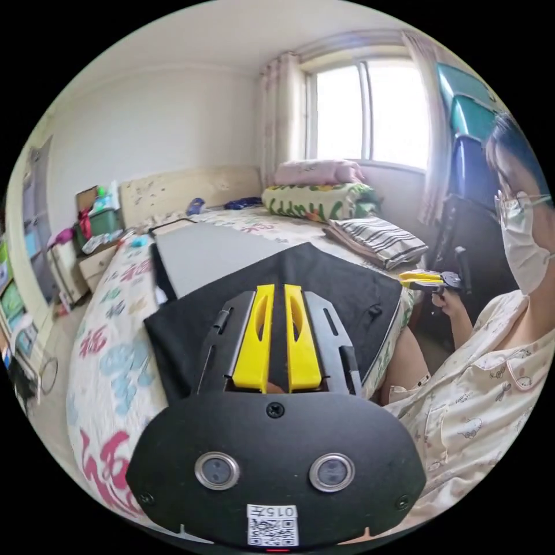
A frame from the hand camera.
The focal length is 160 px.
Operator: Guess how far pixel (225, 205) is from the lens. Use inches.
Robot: It's 107.0 in away.
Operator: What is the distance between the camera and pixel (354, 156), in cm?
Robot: 188.0 cm.
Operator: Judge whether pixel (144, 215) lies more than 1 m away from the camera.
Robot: yes
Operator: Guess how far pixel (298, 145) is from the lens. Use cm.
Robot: Estimated at 219.7 cm.
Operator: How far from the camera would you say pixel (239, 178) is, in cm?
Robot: Maybe 290.5 cm.
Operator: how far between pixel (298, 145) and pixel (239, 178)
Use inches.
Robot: About 54.5 in.
